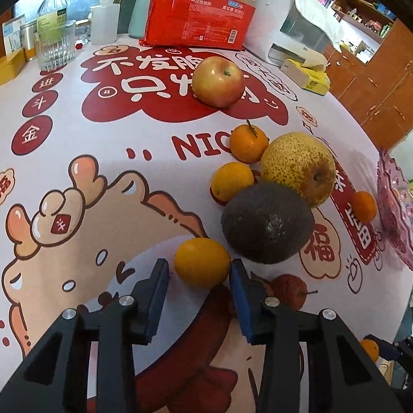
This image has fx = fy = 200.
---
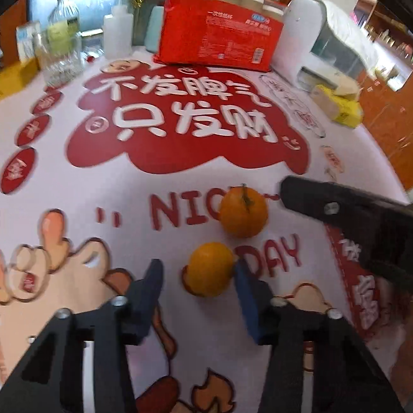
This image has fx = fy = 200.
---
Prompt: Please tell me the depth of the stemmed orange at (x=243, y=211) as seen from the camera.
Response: 13.2 cm

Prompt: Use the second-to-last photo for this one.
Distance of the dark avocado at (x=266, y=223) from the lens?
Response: 10.7 cm

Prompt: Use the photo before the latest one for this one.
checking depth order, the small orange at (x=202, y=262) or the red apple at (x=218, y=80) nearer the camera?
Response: The small orange

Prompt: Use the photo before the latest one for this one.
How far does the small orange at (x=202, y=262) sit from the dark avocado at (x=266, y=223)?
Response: 4.3 cm

